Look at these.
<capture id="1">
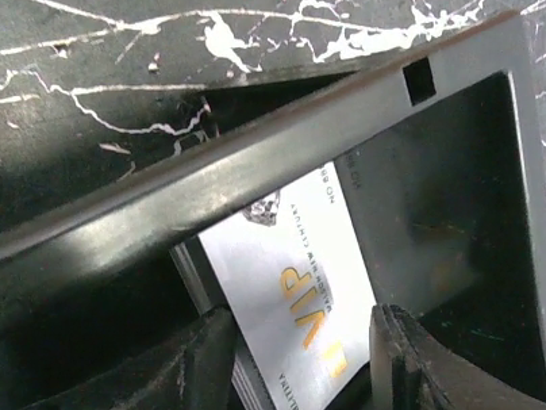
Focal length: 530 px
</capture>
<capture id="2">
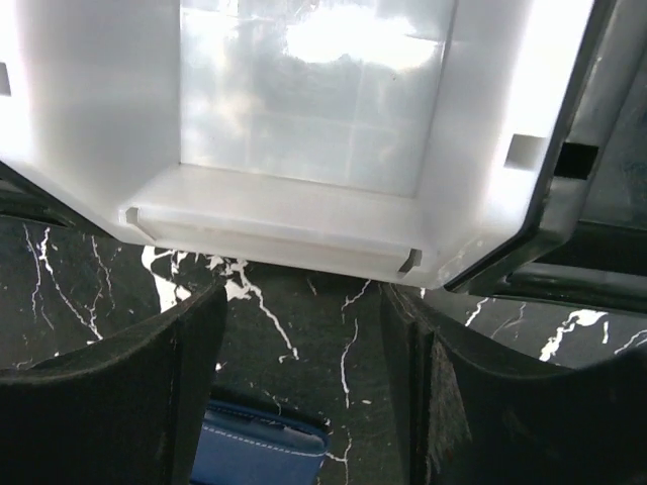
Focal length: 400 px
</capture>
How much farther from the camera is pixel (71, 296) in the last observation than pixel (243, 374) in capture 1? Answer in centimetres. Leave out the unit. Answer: 4.6
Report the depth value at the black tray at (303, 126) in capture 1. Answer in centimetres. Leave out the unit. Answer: 7.8
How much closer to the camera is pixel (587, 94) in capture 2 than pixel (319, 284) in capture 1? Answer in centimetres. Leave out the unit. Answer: 8.7
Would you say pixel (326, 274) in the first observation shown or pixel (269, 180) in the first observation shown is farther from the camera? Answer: pixel (326, 274) in the first observation shown
